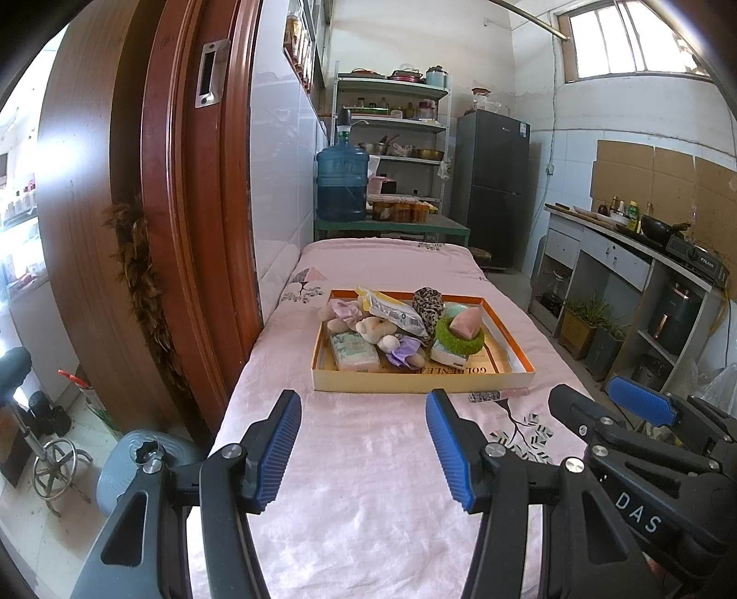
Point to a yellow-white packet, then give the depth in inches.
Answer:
(392, 311), 15.6 inches
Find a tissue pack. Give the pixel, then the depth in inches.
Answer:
(355, 352), 14.5 inches
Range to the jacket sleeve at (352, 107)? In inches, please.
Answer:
I can't find the jacket sleeve in this picture.
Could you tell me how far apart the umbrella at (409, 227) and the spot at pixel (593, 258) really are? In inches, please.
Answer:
I can't find the umbrella in this picture.
